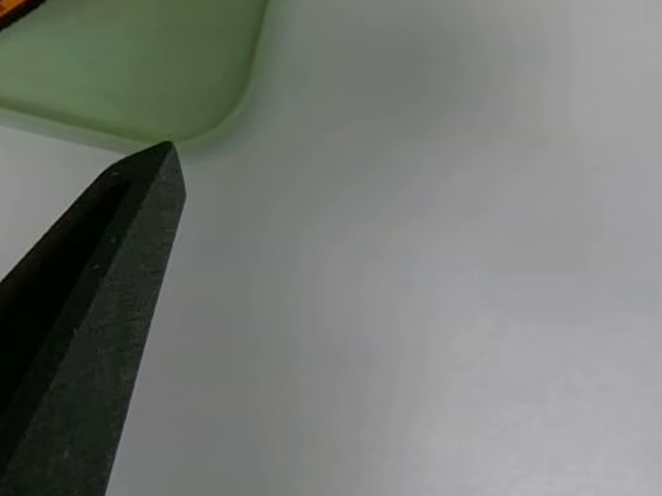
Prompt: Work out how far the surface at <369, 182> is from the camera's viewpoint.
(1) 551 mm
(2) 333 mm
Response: (2)

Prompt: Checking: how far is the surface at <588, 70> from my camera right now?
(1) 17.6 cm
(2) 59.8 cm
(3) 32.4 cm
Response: (3)

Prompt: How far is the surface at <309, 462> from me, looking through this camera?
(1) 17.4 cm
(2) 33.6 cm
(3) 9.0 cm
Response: (2)

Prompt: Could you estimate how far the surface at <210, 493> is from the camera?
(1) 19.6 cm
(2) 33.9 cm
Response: (2)

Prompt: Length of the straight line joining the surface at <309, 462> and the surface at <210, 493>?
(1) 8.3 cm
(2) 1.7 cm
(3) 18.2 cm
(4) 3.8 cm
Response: (4)

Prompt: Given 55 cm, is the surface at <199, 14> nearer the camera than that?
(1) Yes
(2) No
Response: (1)

